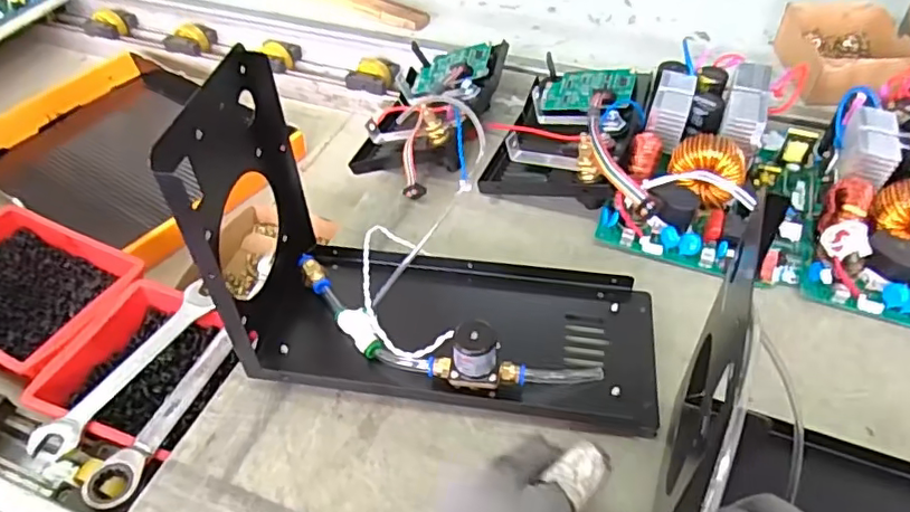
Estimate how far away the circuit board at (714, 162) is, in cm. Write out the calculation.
Opposite edges: (769, 69), (619, 245)
Real size ≈ 21.1 cm
Size in pixels = √((769 − 619)² + (245 − 69)²) = 231 px
Focal length ≈ 630 px
Distance from the camera = focal length × real size ÷ size in pixels = 630 × 21.1 ÷ 231 = 57.5 cm
